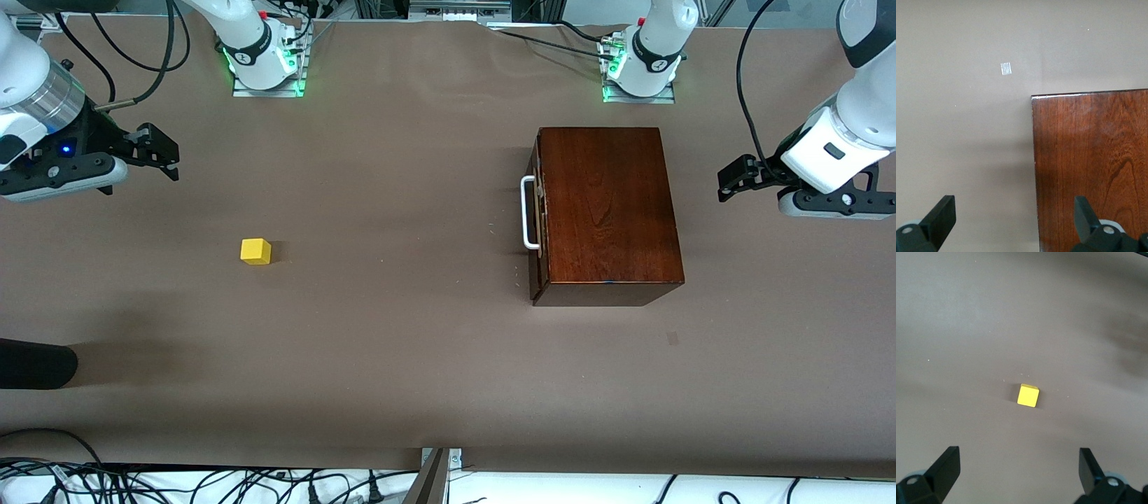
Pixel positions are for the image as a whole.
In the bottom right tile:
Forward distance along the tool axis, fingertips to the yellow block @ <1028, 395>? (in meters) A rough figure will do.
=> 0.38 meters
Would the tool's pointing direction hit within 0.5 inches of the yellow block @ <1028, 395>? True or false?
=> False
